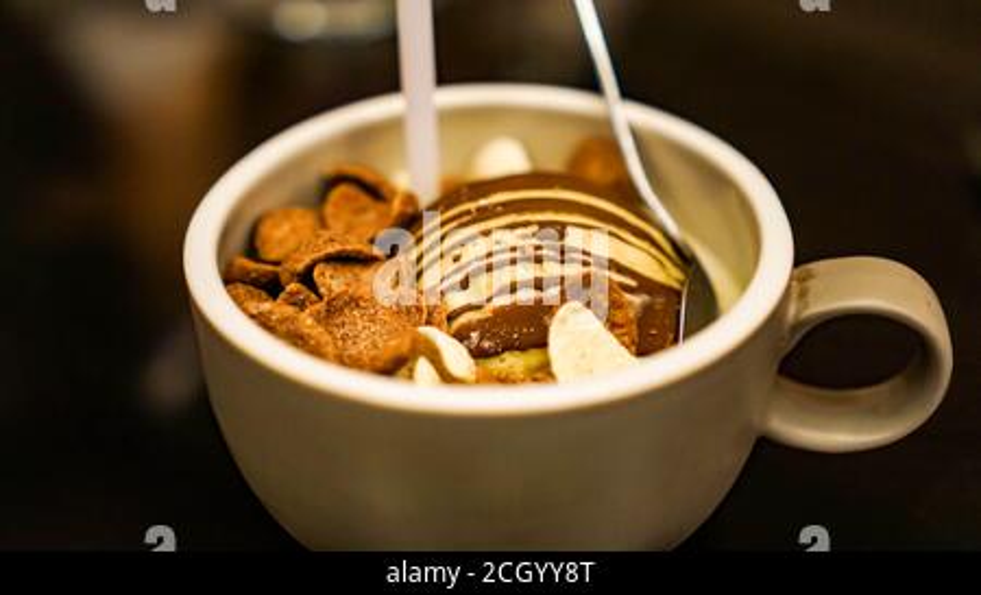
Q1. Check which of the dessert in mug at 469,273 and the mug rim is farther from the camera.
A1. The dessert in mug

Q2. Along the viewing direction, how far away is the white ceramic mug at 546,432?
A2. Roughly 31.0 cm

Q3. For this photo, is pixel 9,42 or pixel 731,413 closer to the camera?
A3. Pixel 731,413

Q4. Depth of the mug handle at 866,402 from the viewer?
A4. Roughly 35.7 cm

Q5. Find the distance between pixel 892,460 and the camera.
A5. Roughly 38.1 cm

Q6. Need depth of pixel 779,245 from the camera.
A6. Roughly 35.0 cm

